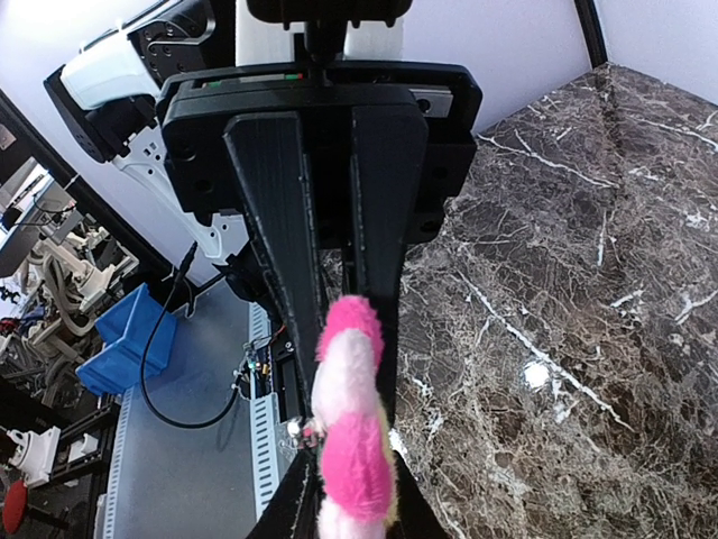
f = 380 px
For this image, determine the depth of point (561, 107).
56.3 cm
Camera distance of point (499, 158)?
56.2 cm
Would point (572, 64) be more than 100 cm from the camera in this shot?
no
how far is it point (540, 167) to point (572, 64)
33.9 cm
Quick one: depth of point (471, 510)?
28.0 cm
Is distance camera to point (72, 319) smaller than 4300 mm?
yes
